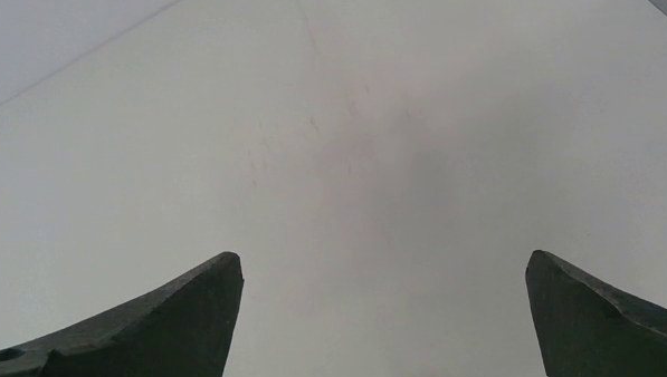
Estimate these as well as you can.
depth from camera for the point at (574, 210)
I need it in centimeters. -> 25.4
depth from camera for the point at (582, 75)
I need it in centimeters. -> 29.4
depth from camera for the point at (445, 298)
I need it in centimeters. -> 26.1
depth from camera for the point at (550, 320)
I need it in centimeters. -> 12.1
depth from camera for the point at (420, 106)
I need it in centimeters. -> 33.5
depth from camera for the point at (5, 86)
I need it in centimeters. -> 57.5
